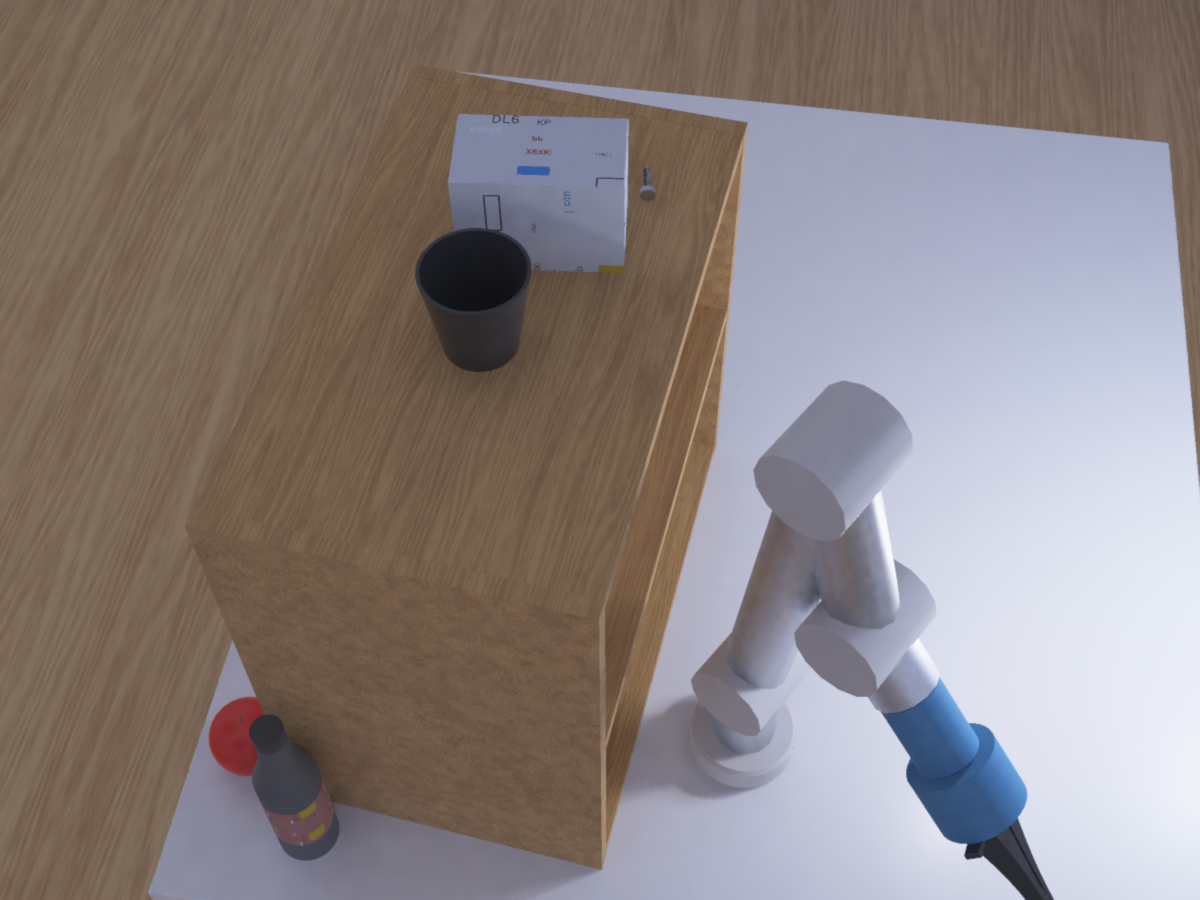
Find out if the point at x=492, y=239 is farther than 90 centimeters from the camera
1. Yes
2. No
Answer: 1
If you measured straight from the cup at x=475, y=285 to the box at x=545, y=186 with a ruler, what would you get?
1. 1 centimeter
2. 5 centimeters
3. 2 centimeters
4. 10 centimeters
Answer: 4
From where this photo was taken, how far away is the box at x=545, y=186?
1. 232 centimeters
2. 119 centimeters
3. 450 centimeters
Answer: 2
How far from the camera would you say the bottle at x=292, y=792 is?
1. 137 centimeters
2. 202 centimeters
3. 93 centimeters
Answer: 1
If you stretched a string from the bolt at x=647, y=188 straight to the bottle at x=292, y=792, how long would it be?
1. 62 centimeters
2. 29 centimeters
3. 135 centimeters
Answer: 1
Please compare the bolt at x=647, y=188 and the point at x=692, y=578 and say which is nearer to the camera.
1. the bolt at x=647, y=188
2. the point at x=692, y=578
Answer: 1
